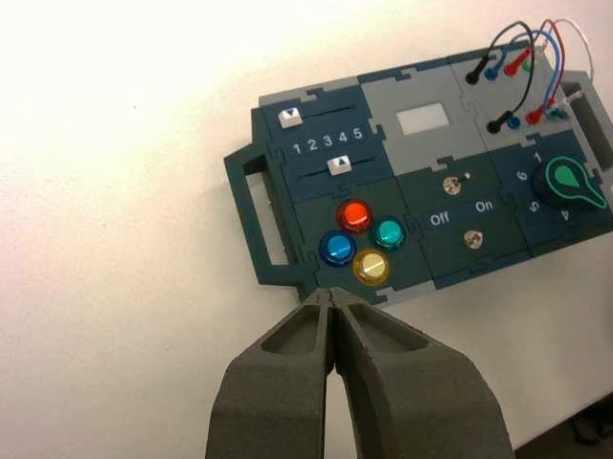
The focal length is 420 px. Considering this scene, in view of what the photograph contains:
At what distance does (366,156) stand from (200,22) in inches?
11.07

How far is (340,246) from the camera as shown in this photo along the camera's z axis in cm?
35.4

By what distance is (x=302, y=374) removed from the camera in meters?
0.080

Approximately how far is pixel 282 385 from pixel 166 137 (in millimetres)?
431

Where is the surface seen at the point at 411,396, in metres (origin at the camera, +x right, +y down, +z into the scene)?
(0.018, 0.029, 0.072)

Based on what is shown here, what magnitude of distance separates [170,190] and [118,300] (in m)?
0.125

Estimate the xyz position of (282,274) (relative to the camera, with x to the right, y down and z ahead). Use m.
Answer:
(-0.021, 0.039, 0.352)

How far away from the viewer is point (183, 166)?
45.2cm

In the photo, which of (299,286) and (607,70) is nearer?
(299,286)

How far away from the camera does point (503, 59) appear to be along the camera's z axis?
1.346ft

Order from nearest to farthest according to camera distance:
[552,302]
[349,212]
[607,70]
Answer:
[349,212] → [552,302] → [607,70]

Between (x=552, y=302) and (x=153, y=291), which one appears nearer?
(x=153, y=291)

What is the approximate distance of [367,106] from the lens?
0.398 meters

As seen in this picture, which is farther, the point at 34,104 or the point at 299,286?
the point at 34,104

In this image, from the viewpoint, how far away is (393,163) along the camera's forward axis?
388 mm

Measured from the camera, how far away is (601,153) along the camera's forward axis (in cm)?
42.8

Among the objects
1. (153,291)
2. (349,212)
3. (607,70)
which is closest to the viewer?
(349,212)

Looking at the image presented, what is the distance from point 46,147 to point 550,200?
1.682 feet

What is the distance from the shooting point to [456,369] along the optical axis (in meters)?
0.080

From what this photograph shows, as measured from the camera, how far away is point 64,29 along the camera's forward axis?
0.475 metres

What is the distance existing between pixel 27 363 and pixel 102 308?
0.272ft

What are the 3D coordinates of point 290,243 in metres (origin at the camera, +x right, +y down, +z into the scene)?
(-0.014, 0.012, 0.364)

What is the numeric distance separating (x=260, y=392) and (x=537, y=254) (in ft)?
1.246
